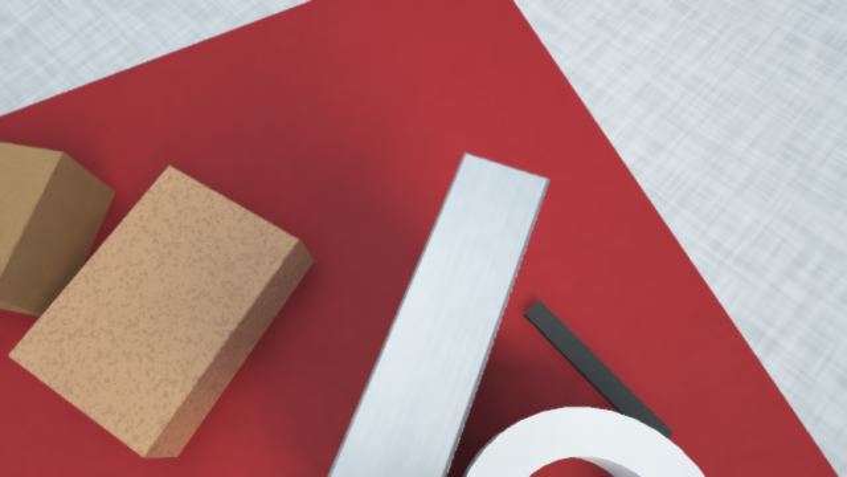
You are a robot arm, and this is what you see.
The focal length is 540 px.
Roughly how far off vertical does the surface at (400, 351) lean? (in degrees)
90

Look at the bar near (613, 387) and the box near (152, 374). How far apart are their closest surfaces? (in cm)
12.6

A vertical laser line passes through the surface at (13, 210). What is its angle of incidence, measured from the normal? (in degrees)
0

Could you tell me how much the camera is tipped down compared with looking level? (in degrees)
68

